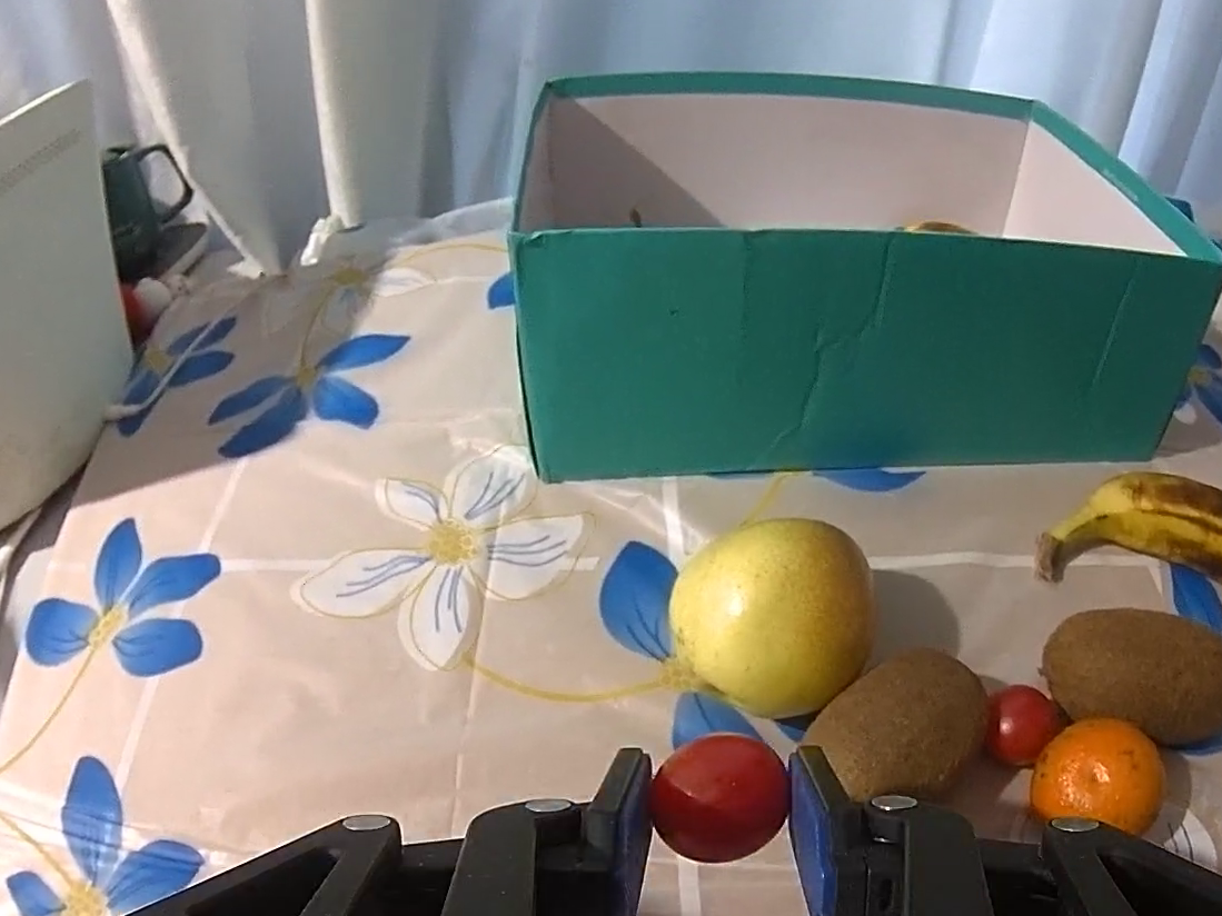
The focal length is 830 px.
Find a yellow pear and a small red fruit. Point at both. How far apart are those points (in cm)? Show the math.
Yellow pear: at (770, 608), depth ≈ 22.9 cm
Small red fruit: at (721, 798), depth ≈ 13.1 cm
Offset across the image ≈ 3.0 cm
Depth offset = 22.9 - 13.1 = 9.8 cm
Distance = √(offset across the image² + depth offset²) = √(3.0² + 9.8²) = 10.2 cm
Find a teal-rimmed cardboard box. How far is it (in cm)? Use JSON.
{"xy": [726, 297], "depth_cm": 26.9}
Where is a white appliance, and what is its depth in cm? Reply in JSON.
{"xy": [17, 362], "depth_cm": 28.8}
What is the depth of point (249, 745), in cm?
24.4
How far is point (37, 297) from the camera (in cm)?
29.4
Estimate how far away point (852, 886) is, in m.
0.101
